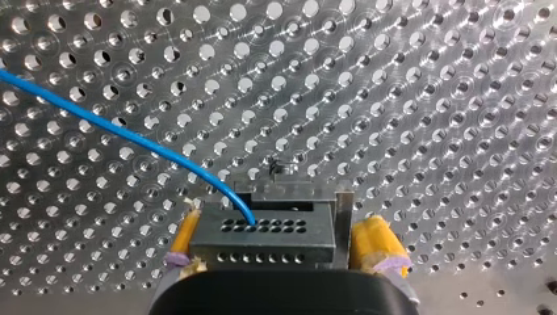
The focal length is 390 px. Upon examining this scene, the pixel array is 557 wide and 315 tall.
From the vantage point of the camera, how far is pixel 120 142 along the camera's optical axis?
25.2 centimetres

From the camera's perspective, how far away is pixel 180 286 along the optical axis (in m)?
0.09

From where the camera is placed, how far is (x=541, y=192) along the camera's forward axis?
27.5 cm

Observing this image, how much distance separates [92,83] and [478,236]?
0.926 ft

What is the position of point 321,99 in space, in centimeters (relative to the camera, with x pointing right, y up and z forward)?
(2.5, 4.3, 24.2)

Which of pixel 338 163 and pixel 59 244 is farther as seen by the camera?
pixel 59 244

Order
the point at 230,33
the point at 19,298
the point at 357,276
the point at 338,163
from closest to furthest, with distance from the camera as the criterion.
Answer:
the point at 357,276
the point at 230,33
the point at 338,163
the point at 19,298

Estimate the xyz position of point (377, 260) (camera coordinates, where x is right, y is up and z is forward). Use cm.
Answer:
(2.8, -2.7, 11.4)

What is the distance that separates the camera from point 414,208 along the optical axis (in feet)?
0.92

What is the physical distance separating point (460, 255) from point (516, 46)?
0.500 ft

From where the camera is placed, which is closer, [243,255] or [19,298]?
[243,255]

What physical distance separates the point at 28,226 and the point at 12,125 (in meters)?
0.08

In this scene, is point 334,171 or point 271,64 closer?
point 271,64

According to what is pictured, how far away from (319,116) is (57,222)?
19.6cm

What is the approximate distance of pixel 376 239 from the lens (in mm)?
122

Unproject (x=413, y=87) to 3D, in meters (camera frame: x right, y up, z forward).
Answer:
(0.080, 0.049, 0.240)

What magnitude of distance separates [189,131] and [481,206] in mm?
207

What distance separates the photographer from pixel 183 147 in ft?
0.83

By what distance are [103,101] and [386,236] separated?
0.19 metres

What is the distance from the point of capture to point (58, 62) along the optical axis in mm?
229

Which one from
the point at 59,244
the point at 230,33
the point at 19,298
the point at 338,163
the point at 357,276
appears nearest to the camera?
the point at 357,276

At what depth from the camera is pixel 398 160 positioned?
26.2 centimetres

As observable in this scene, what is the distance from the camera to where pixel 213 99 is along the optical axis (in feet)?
0.79
